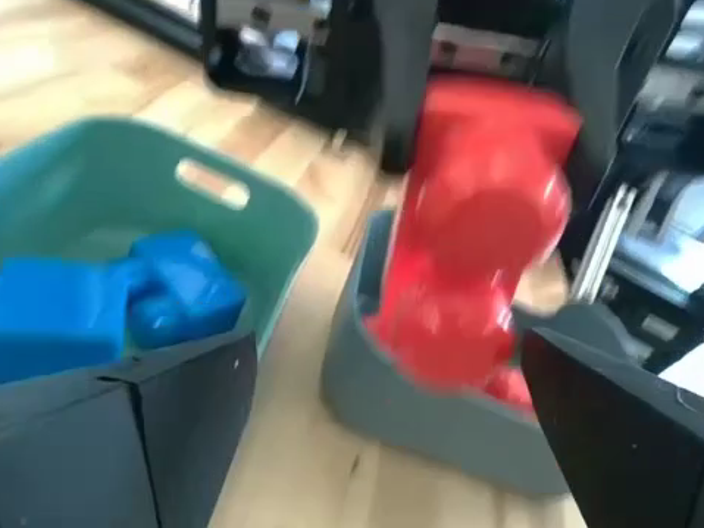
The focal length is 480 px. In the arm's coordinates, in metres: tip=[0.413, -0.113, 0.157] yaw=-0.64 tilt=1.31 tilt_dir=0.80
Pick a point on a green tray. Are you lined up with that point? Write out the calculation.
Green tray: pixel (87, 190)
Going straight down, the gripper lands at: (392, 350)
Error right in the picture ≈ -0.125 m
Error up in the picture ≈ 0.168 m
Picture right, in the arm's axes = (cos(yaw), sin(yaw)) = (cos(-0.64), sin(-0.64)) = (0.802, -0.597)
Picture up, in the arm's axes = (-sin(yaw), cos(yaw)) = (0.597, 0.802)
Move = error right × picture right + error up × picture up = -0.125 × (0.802, -0.597) + 0.168 × (0.597, 0.802) = (0.000, 0.209) m
New position = tip + move = (0.413, -0.113) + (0.000, 0.209) = (0.413, 0.096) m
Distance to move = √(0.000² + 0.209²) = 0.209 m
Lined up (within 0.02 m)? 0.209 ≥ 0.02, so no
